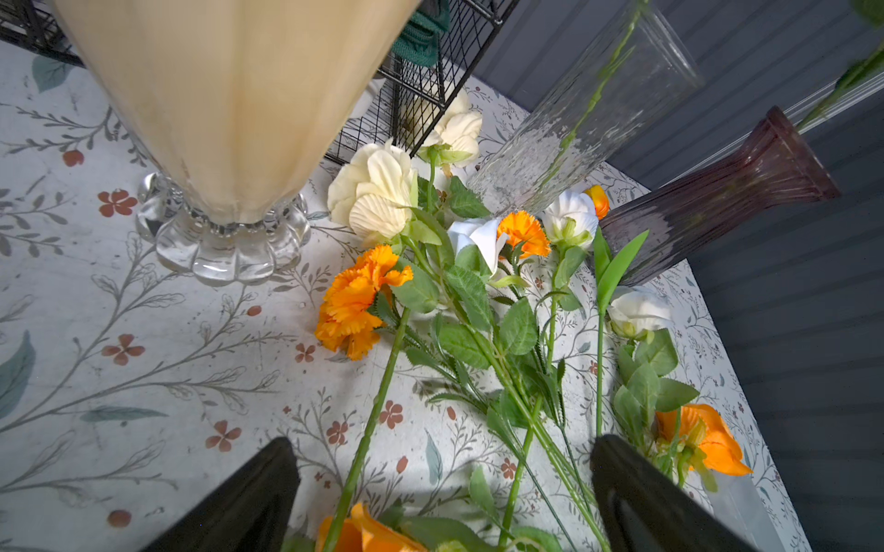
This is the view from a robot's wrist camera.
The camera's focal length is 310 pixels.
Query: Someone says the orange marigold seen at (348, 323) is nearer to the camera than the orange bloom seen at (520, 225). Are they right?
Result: Yes
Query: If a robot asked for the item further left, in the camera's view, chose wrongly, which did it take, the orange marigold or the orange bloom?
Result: The orange bloom
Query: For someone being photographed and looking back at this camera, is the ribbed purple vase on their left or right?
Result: Left
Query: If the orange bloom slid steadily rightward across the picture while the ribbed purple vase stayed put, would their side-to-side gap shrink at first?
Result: Yes
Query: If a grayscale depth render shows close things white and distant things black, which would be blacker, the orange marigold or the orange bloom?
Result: The orange bloom
